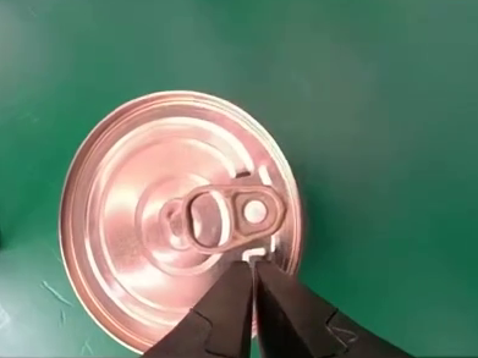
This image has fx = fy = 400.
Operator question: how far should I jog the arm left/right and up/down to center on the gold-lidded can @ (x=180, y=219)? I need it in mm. 21mm left / 11mm up
